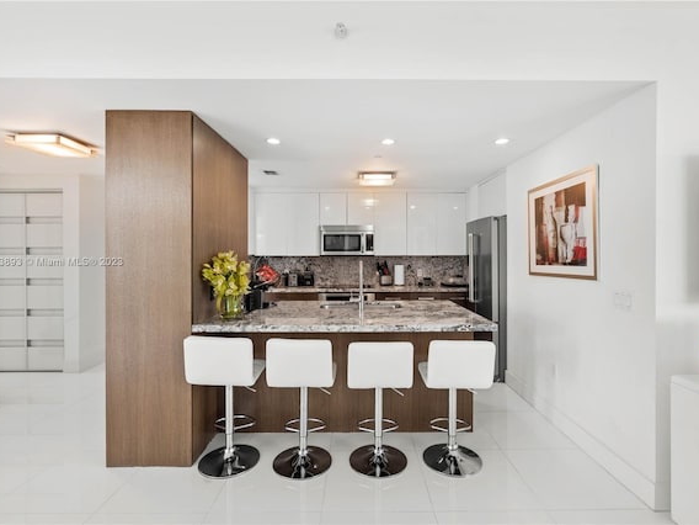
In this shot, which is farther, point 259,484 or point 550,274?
point 550,274

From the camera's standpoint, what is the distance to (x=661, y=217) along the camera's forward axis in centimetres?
213

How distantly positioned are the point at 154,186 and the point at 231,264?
2.38ft

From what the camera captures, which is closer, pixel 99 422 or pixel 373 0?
pixel 373 0

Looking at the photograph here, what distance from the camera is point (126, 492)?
2408mm

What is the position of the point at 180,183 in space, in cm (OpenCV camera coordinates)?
(-112, -53, 267)

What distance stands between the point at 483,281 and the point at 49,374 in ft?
17.5

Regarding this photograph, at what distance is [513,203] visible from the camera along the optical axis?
13.1ft

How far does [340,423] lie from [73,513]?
1.74 m

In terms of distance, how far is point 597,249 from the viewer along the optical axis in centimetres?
263

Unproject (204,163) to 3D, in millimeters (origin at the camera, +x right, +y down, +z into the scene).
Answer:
(-1053, -723, 2922)

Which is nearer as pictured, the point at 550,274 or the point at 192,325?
the point at 192,325

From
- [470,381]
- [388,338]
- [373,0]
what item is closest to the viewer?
[373,0]

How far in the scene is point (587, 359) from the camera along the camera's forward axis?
2776 millimetres

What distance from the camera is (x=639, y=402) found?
88.9 inches

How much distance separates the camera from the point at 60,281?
5042 millimetres

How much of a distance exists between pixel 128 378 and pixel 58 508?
750mm

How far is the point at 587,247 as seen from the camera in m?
2.73

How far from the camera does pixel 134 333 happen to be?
268 centimetres

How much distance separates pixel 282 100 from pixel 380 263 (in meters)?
3.82

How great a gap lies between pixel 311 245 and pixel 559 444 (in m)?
3.79

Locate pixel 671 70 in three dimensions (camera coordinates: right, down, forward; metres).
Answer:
(1.76, -1.05, 2.13)

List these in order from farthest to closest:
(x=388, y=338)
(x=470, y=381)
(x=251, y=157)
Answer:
1. (x=251, y=157)
2. (x=388, y=338)
3. (x=470, y=381)
